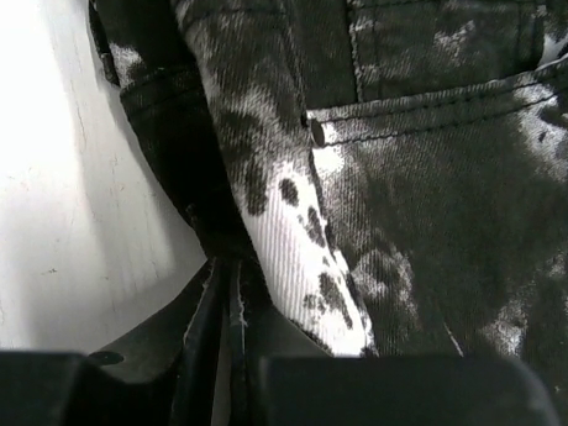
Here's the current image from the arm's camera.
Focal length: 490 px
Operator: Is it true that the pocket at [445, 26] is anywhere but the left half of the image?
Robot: yes
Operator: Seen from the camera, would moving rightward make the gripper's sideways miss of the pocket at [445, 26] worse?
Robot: no
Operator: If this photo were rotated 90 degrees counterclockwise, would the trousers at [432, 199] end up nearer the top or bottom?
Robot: top
